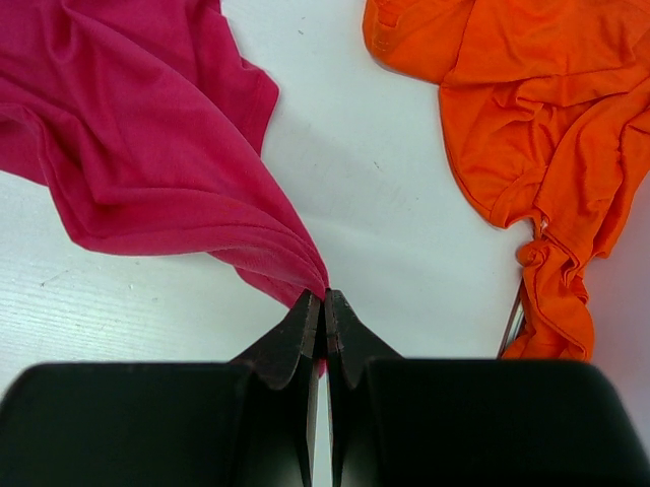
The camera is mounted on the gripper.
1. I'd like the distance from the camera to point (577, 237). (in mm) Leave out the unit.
360
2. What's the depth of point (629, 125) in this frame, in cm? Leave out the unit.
35.7
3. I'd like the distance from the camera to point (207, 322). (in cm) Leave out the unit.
30.9
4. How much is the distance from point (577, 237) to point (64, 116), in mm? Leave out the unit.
419
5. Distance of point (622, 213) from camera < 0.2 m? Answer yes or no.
No
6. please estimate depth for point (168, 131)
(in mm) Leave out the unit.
256
